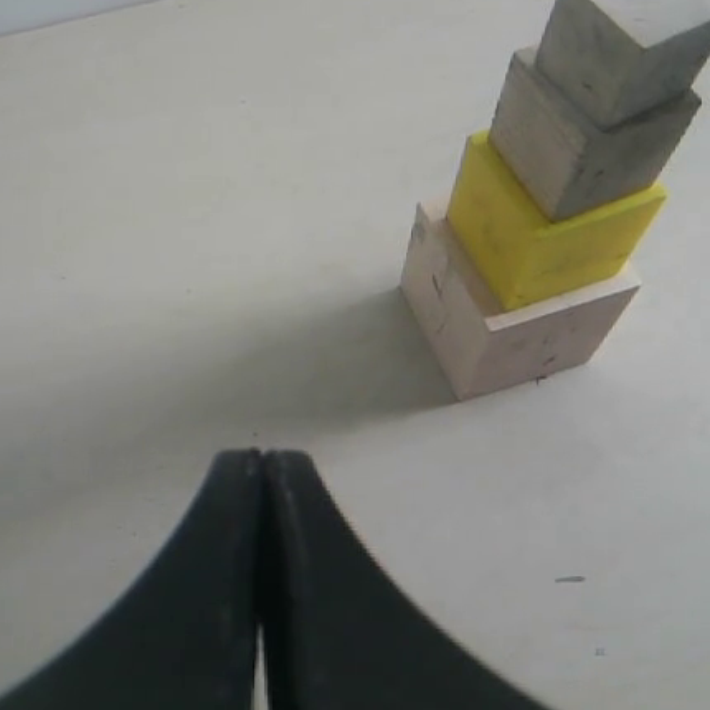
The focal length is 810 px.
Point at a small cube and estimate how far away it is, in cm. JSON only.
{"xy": [633, 30], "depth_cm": 25.7}
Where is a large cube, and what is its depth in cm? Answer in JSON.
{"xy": [573, 165], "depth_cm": 30.1}
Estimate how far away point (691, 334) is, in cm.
45.6
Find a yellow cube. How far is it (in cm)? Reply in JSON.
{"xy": [534, 258], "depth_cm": 34.1}
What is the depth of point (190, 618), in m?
0.074
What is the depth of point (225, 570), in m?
0.083
